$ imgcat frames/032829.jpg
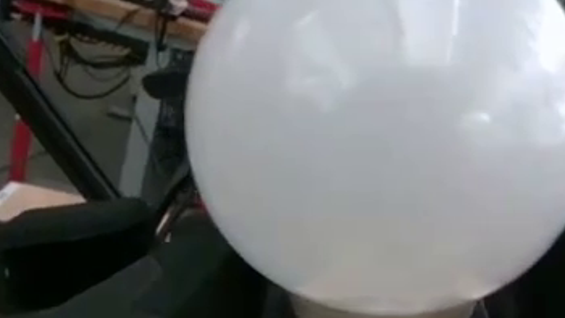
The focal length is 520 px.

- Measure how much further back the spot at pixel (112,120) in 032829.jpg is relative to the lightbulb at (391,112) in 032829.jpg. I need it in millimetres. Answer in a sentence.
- From the camera, the spot at pixel (112,120) in 032829.jpg is more distant than the lightbulb at (391,112) in 032829.jpg by 2335 mm.
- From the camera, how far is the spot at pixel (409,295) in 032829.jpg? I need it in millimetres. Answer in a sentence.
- The spot at pixel (409,295) in 032829.jpg has a depth from the camera of 64 mm.
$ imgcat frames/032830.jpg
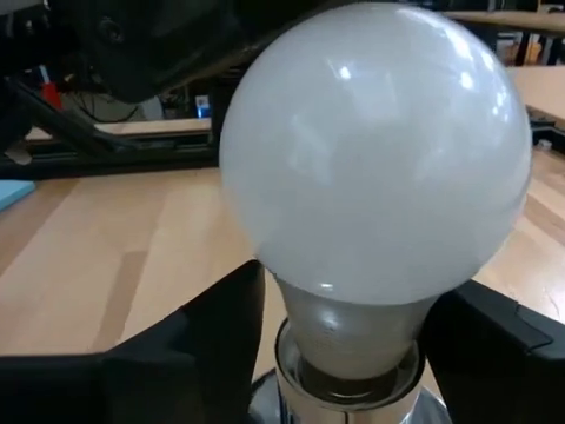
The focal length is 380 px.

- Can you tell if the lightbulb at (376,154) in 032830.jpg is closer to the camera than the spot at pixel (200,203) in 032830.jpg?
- yes
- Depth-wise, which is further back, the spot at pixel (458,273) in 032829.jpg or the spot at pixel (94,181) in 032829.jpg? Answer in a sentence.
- Between the spot at pixel (458,273) in 032829.jpg and the spot at pixel (94,181) in 032829.jpg, the greater distance from the camera belongs to the spot at pixel (94,181) in 032829.jpg.
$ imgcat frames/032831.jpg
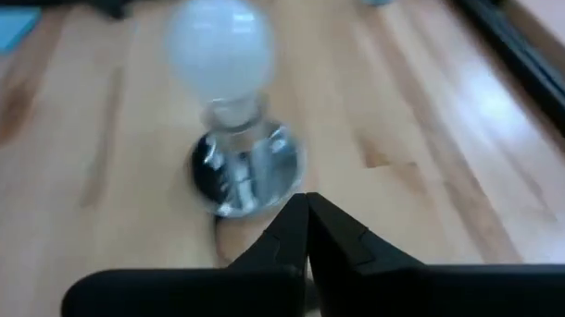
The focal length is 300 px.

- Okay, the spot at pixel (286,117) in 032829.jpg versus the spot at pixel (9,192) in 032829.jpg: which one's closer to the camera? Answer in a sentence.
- Out of the spot at pixel (286,117) in 032829.jpg and the spot at pixel (9,192) in 032829.jpg, closest to the camera is the spot at pixel (286,117) in 032829.jpg.
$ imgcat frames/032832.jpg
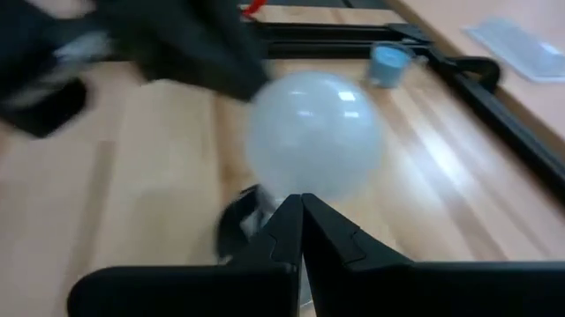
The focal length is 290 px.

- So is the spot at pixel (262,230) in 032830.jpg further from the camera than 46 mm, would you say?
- yes
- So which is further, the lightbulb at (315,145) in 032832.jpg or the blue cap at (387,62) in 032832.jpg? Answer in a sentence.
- Looking at the lightbulb at (315,145) in 032832.jpg and the blue cap at (387,62) in 032832.jpg, the one further back is the blue cap.
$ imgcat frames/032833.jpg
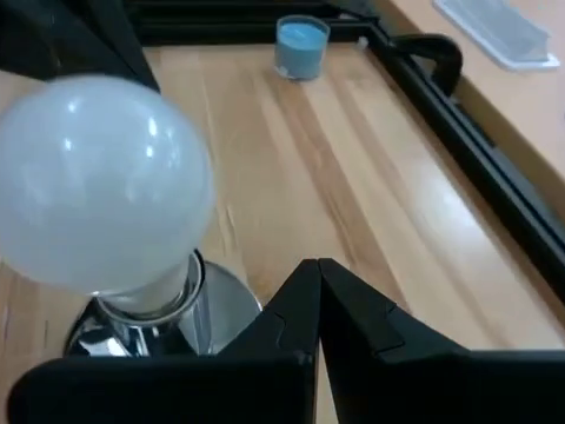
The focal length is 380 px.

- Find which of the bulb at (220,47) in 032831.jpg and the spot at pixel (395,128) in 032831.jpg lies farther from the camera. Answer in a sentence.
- Between the spot at pixel (395,128) in 032831.jpg and the bulb at (220,47) in 032831.jpg, the one that lies farther from the camera is the spot at pixel (395,128) in 032831.jpg.
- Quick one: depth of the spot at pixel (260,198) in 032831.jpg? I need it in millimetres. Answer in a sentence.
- Along the camera's viewing axis, the spot at pixel (260,198) in 032831.jpg is 240 mm out.
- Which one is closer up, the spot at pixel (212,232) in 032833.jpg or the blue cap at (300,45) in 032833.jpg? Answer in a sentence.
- For the spot at pixel (212,232) in 032833.jpg versus the blue cap at (300,45) in 032833.jpg, closer to the camera is the spot at pixel (212,232) in 032833.jpg.
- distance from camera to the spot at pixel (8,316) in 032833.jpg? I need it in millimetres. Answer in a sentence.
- Relative to the camera, the spot at pixel (8,316) in 032833.jpg sits at a depth of 204 mm.
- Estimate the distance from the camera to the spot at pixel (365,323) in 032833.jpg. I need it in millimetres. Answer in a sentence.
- From where the picture was taken, the spot at pixel (365,323) in 032833.jpg is about 69 mm away.
